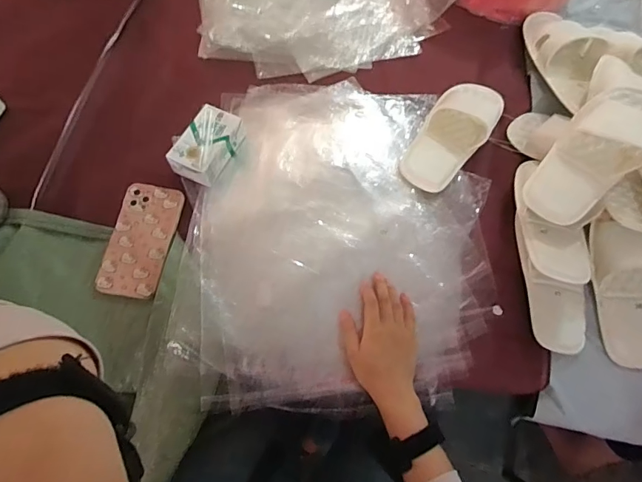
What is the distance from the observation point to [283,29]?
0.715 m

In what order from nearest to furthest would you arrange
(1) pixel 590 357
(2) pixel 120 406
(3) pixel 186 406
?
1. (2) pixel 120 406
2. (3) pixel 186 406
3. (1) pixel 590 357

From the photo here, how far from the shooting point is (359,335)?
0.542 metres

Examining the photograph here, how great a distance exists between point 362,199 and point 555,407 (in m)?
0.367

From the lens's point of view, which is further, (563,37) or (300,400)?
(563,37)

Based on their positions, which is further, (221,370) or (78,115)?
(78,115)

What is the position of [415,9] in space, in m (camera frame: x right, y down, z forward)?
(0.169, -0.415, 0.763)

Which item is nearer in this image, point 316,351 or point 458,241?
point 316,351

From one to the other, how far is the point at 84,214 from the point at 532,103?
725 millimetres

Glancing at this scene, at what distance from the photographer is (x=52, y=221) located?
57.7 centimetres

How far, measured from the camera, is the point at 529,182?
0.570m

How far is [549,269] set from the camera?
1.774 feet

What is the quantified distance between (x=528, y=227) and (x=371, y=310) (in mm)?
243

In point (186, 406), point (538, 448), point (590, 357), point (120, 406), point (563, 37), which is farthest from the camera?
point (538, 448)

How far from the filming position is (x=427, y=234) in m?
0.603

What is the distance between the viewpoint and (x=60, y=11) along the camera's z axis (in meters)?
0.700

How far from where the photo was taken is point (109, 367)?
529mm

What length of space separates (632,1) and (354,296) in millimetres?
771

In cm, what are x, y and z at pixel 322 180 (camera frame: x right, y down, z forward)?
(0.3, -8.8, 61.3)

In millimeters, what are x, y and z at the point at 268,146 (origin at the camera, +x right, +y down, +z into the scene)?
(-79, -141, 635)

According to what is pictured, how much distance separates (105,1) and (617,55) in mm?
864

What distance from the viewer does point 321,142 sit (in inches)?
25.20

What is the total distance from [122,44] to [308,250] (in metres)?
0.450
